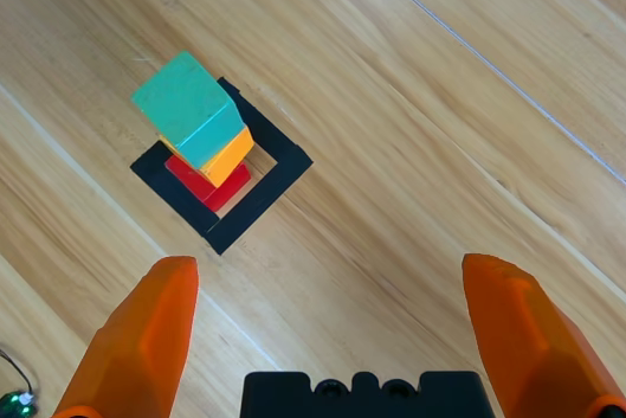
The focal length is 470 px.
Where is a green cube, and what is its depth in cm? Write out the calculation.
Position in the image: (182, 100)
Opposite edges: (157, 72), (224, 147)
Span in the image = √((224 - 157)² + (147 - 72)²) = 101 px
Real span ≈ 5.3 cm
Depth = focal length · real span / span in the image = 470 · 5.3 / 101 = 24.7 cm
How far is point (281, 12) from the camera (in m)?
0.376
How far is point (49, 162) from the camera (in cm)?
36.6
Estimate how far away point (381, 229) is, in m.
0.354
